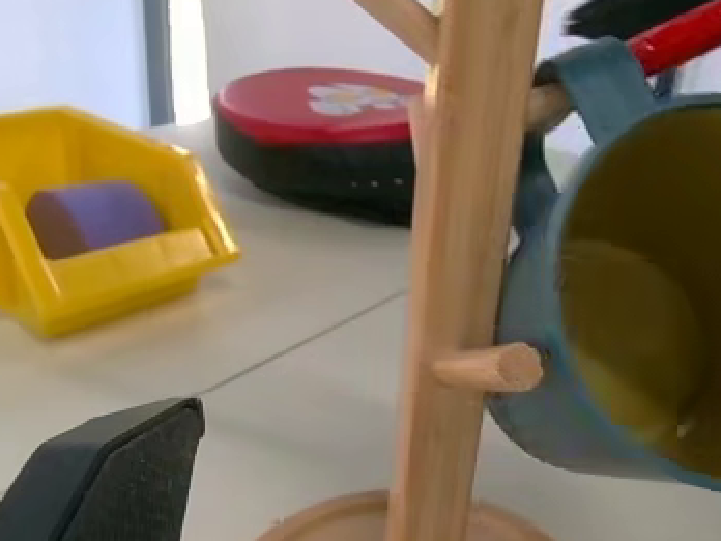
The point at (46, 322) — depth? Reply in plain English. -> It's about 41.4 cm away.
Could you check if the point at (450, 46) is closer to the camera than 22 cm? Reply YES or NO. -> YES
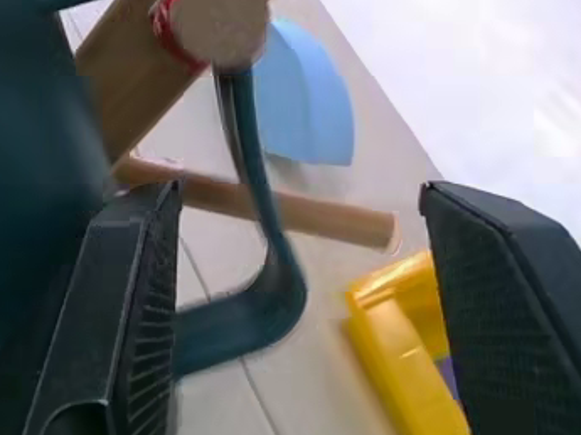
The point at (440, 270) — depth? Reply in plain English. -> It's about 10.4 cm away.
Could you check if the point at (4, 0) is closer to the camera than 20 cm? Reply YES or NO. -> YES
